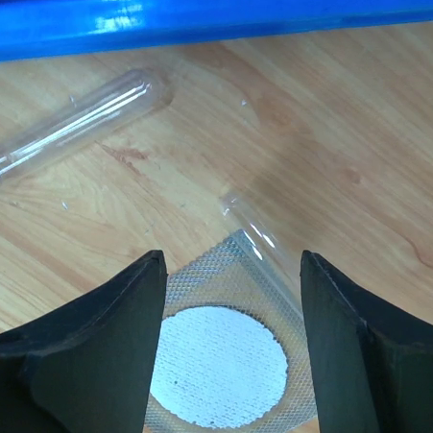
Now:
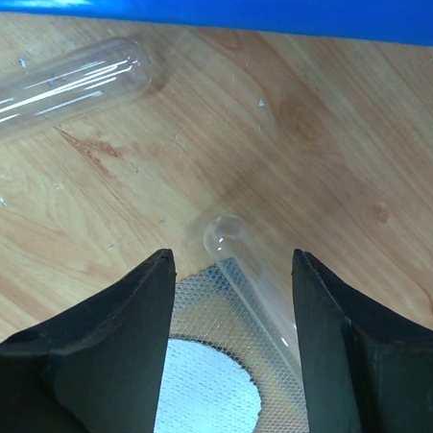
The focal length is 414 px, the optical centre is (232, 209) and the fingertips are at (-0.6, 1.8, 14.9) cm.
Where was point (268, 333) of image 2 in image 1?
[282, 292]
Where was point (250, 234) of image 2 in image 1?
[252, 207]
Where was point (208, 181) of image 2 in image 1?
[214, 168]
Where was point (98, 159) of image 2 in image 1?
[130, 163]
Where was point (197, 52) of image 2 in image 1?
[191, 73]
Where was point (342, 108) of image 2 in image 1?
[305, 97]
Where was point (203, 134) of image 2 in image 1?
[204, 132]
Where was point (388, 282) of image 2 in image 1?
[373, 235]
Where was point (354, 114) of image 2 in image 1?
[315, 100]
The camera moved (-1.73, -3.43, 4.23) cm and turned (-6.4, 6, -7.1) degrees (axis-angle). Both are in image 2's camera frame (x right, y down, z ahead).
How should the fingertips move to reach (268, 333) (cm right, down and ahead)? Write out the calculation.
Same point in image 1: (282, 292)
Lens distortion: small
Without the rotation = (282, 292) rotated by (6.4, -6, 7.1) degrees = (230, 247)
Parallax in y = 247 − 333 = -86 px
Pixels from centre = 247 − 209 = 38 px
Depth = (focal length × move down − pixels from centre × move ahead) / parallax = (414 × (-3.43) − 38 × 4.23) / (-86) = (-1420.02 − 160.74) / (-86) = -1580.76 / (-86) = 18.4 cm
Right of the camera = (x − centre x) × depth / focal length = (268 − 232) × 18.4 / 414 = 1.6 cm
Down from the camera = (y − centre y) × depth / focal length = (333 − 209) × 18.4 / 414 = 5.5 cm
Offset = (right, down, depth) − fingertips = (1.6, 5.5, 18.4) − (-0.6, 1.8, 14.9) = (2.2, 3.7, 3.5) cm
Between the fingers? no
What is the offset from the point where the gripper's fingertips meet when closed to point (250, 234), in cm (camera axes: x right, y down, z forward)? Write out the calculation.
Same point in image 1: (252, 207)
Lens distortion: small
Without the rotation = (252, 207) rotated by (6.4, -6, 7.1) degrees = (212, 160)
Parallax in y = 160 − 234 = -74 px
Pixels from centre = 160 − 209 = -49 px
Depth = (focal length × move down − pixels from centre × move ahead) / parallax = (414 × (-3.43) − (-49) × 4.23) / (-74) = (-1420.02 − (-207.27)) / (-74) = -1212.75 / (-74) = 16.4 cm
Right of the camera = (x − centre x) × depth / focal length = (250 − 232) × 16.4 / 414 = 0.7 cm
Down from the camera = (y − centre y) × depth / focal length = (234 − 209) × 16.4 / 414 = 1.0 cm
Offset = (right, down, depth) − fingertips = (0.7, 1.0, 16.4) − (-0.6, 1.8, 14.9) = (1.3, -0.8, 1.5) cm
Between the fingers? no
